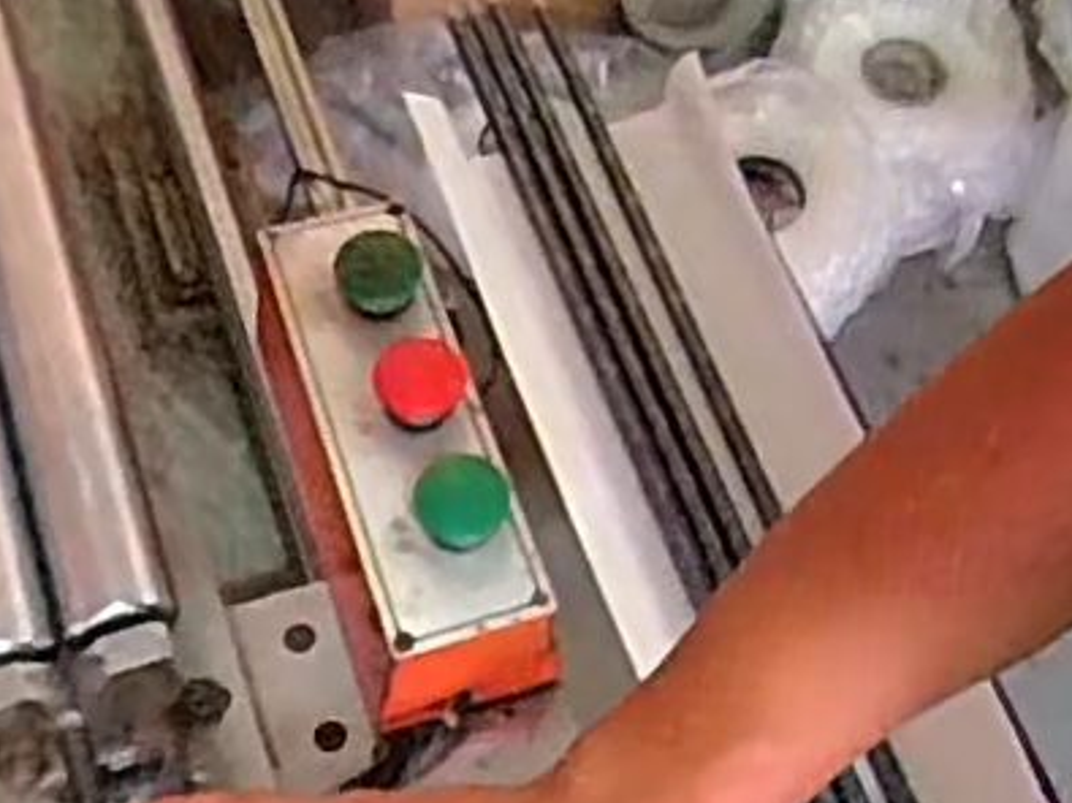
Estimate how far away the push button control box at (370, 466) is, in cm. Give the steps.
Endpoints: (307, 215), (479, 704)
True span ~ 23.6 cm
Apparent span = sqrt((479 - 307)**2 + (704 - 215)**2) = 518 px
Focal length ~ 1630 px
Distance = focal length * true span / apparent span = 1630 * 23.6 / 518 = 74.3 cm
